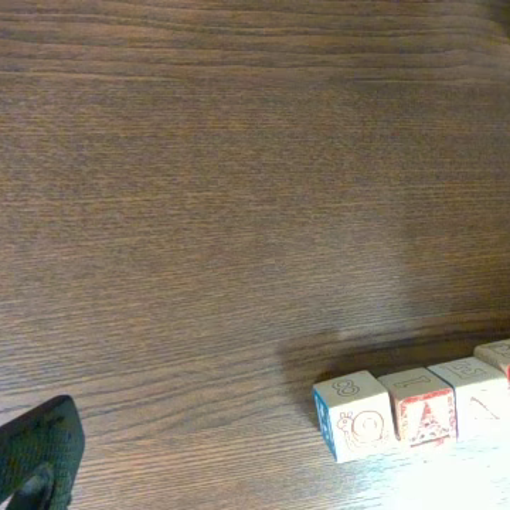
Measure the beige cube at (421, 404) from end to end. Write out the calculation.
Physical size ≈ 3.9 cm
Edges: (410, 370), (436, 445)
Size in pixels = √((436 - 410)² + (445 - 370)²) = 79 px
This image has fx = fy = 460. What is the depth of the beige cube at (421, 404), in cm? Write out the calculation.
Distance = focal length · physical size / size in pixels = 460 · 3.9 / 79 = 22.7 cm
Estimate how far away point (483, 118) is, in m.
0.25
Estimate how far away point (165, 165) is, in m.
0.21
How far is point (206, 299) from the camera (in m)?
0.23
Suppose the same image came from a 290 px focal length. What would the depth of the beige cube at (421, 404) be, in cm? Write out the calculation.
Distance = focal length · physical size / size in pixels = 290 · 3.9 / 79 = 14.3 cm
